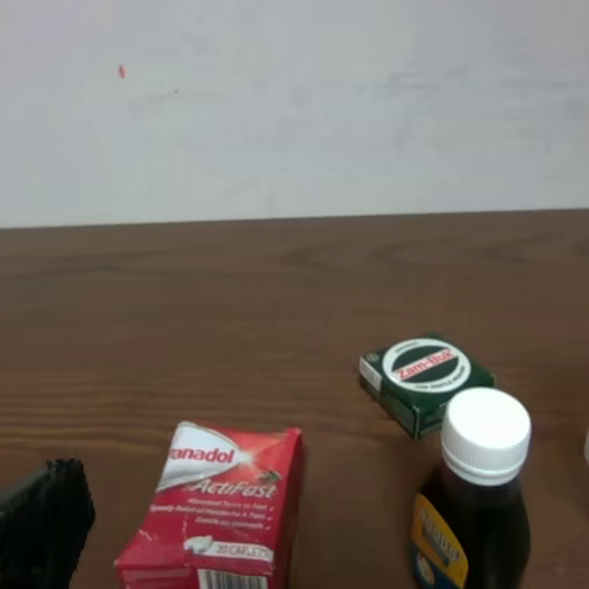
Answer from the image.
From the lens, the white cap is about 18.1 cm away.
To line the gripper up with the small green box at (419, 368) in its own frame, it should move 5.9 cm right and 12.2 cm down.
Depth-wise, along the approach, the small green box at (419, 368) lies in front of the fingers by 21.8 cm.
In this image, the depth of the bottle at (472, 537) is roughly 19.7 cm.
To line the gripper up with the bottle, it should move 5.4 cm right and 9.6 cm down.
